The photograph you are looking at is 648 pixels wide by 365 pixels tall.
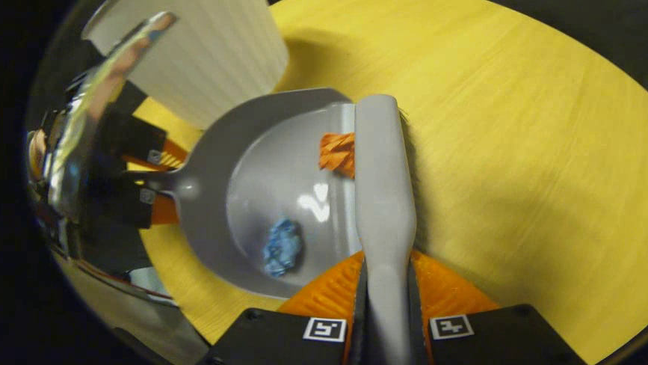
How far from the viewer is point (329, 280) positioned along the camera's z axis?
11.6cm

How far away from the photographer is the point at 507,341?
4.6cm

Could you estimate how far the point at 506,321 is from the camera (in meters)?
0.055

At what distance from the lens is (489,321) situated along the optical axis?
0.059 metres

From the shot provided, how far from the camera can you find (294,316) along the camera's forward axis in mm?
81

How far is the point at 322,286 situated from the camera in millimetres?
111
